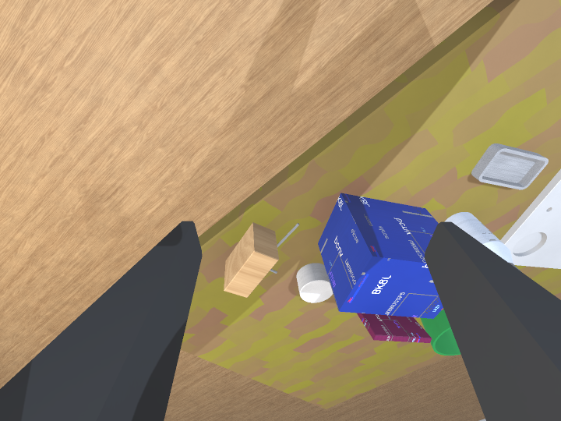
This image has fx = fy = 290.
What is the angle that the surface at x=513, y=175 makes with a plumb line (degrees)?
90

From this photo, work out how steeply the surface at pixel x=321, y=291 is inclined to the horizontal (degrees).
0

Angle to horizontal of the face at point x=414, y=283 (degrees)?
0

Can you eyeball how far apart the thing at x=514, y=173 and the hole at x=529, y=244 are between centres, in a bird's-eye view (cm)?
15.9

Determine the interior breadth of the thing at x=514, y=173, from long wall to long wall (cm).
3.5

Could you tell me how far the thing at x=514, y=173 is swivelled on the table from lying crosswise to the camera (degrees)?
14

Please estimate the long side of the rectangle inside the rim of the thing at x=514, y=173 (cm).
6.5

